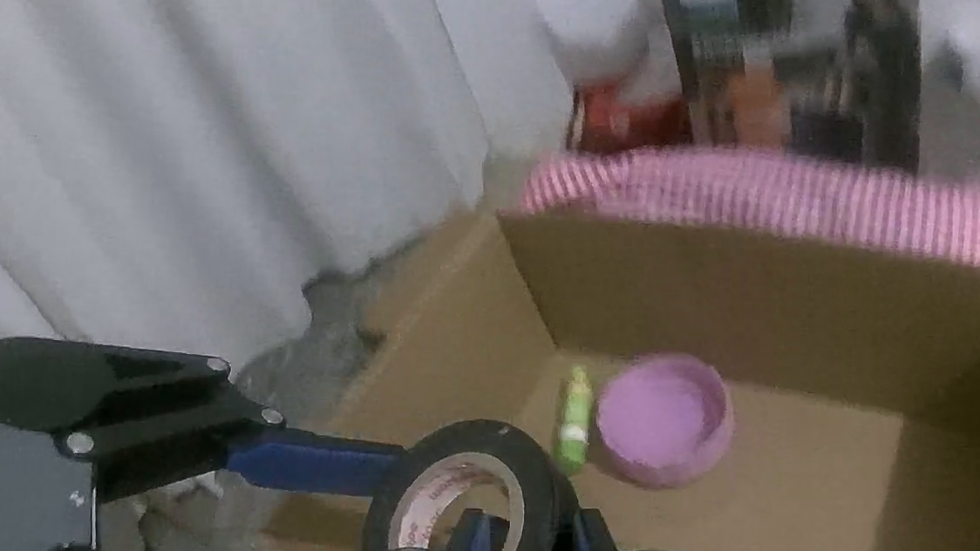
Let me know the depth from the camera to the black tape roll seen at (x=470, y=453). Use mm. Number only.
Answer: 160
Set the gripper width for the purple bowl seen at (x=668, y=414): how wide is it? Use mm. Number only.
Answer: 68
